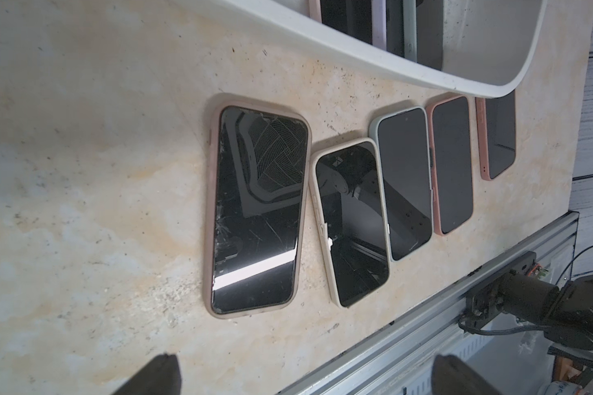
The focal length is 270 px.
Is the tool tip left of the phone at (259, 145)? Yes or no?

no

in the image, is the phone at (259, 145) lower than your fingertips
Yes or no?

no

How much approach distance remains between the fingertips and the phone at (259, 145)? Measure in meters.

0.141

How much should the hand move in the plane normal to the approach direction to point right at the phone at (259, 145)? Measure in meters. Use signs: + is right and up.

(-0.027, 0.033)

